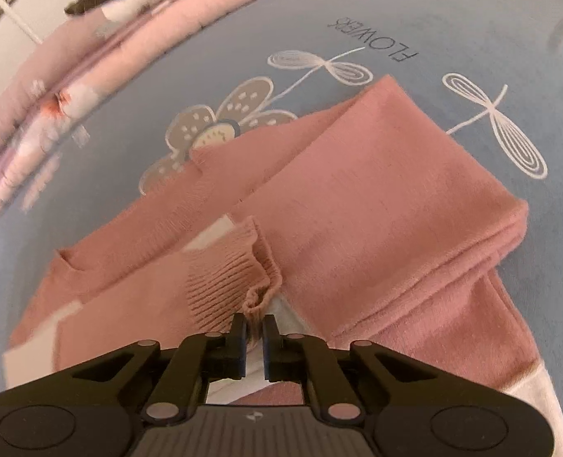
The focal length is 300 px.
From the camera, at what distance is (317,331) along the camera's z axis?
14.9 centimetres

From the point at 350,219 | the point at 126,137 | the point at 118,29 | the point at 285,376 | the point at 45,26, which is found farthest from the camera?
the point at 45,26

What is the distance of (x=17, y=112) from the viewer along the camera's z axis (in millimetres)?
438

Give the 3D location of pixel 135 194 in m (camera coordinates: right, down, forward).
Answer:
(-0.151, -0.038, 0.296)

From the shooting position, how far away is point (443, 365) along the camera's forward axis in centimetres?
12.7

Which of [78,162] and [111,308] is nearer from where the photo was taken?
[111,308]

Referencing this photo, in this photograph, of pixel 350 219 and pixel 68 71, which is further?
pixel 68 71

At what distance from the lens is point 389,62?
0.251m

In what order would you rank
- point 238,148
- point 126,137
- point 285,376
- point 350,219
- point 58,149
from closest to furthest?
point 285,376 → point 350,219 → point 238,148 → point 126,137 → point 58,149

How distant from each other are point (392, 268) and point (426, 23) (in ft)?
1.009

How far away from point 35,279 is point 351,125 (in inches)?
16.64

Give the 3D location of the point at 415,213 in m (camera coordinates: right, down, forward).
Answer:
(0.073, -0.009, 0.157)

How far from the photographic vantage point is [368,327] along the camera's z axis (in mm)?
140

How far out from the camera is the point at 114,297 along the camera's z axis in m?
0.208

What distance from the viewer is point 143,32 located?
0.459 m

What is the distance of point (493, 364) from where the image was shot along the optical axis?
116 millimetres

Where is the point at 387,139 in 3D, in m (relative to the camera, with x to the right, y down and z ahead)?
(0.069, -0.058, 0.186)

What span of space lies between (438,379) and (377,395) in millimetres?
17

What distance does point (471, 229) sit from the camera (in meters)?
0.137

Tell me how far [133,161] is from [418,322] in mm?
338

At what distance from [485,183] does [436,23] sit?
0.813 ft

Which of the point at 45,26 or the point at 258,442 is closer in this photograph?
the point at 258,442

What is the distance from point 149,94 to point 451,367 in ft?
1.643
